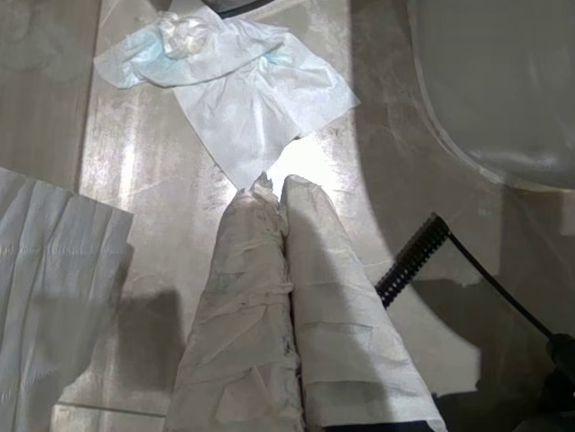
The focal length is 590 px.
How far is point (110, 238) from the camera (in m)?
0.323
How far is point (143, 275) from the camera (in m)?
0.622
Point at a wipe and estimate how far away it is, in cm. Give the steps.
Position in the image: (258, 89)
Edges: (191, 124), (271, 26)
Size in the image = sqrt((271 - 191)^2 + (124 - 26)^2) = 127 px
Real size: about 13.5 cm
Distance = focal length * real size / size in the image = 590 * 13.5 / 127 = 62.7 cm
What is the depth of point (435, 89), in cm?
61.6
